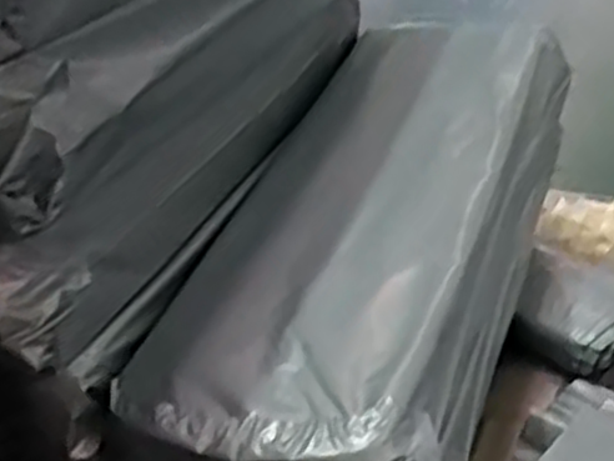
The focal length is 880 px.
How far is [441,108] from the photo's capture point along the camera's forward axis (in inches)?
33.79

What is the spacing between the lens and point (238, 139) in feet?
2.66

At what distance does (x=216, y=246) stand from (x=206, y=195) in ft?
0.17

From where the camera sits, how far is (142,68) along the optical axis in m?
0.61

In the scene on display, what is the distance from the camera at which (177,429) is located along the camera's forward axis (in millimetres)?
583

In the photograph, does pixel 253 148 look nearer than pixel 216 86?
No

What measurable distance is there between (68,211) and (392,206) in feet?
0.91

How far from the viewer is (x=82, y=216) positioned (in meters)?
0.61

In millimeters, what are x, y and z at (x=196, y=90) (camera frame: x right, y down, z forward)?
(-83, -105, 683)

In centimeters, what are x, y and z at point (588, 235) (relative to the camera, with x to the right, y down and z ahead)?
(36.0, 0.6, 111.3)

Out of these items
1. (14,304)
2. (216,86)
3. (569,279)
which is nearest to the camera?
(14,304)

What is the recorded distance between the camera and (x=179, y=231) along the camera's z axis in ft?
2.36

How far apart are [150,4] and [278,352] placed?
260 mm

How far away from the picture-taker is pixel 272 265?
27.37 inches

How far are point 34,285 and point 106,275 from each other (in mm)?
60

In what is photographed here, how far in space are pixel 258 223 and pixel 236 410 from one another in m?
0.20

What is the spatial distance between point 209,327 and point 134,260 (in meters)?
0.08

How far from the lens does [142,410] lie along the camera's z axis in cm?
60.8

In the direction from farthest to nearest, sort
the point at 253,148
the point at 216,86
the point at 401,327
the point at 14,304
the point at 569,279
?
the point at 569,279 > the point at 253,148 > the point at 216,86 > the point at 401,327 > the point at 14,304

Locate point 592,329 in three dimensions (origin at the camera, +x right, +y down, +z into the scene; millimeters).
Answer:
(290, 100, 878)

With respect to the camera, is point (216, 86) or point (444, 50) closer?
point (216, 86)

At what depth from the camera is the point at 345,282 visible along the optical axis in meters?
0.68

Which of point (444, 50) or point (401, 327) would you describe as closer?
point (401, 327)
